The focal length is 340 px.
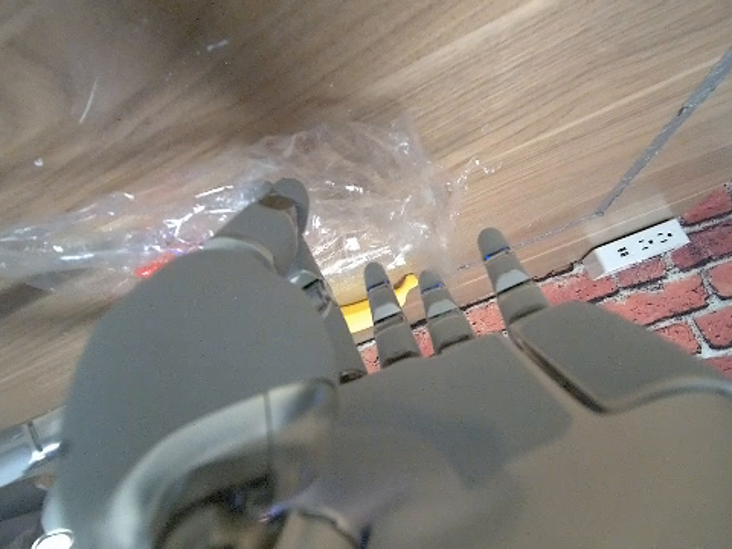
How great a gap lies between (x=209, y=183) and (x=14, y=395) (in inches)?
16.20

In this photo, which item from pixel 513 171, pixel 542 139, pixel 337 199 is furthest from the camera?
pixel 513 171

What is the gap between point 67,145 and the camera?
13.6 cm

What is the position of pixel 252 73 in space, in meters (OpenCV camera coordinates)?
(-0.044, -0.072, 0.134)

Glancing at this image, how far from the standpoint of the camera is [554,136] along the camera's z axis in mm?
243

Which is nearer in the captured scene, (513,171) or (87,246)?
(87,246)

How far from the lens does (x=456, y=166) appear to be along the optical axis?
233 mm

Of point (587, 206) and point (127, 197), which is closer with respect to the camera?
point (127, 197)

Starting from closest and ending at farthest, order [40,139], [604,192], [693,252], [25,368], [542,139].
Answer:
[40,139], [542,139], [25,368], [604,192], [693,252]

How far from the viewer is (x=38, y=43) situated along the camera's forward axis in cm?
10.4

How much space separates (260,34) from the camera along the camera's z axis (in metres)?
0.122

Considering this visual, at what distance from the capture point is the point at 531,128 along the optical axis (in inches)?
8.89

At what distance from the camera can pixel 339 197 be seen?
0.649 feet

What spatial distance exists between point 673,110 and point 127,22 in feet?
1.140

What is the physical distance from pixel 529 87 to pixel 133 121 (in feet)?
0.639

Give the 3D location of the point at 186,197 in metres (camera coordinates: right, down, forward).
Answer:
(-0.089, -0.035, 0.168)

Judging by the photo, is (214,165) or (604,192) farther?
(604,192)

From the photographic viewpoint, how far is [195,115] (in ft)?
0.464

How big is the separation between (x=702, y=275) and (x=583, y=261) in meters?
0.205

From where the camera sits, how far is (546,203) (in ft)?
1.167

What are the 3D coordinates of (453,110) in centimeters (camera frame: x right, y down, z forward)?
(4.7, -8.2, 18.7)

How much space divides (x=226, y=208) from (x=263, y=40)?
80 mm

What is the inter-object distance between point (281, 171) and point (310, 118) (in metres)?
0.027
